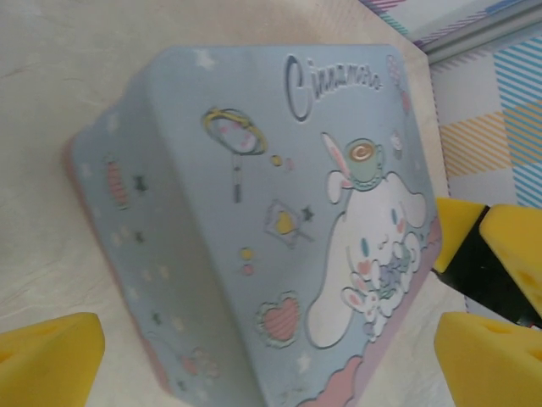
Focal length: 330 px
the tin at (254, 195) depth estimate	9.1 cm.
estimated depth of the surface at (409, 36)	49.1 cm.
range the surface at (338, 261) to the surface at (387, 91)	9.8 cm.
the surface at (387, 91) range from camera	16.7 cm.
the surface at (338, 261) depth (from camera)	11.7 cm.
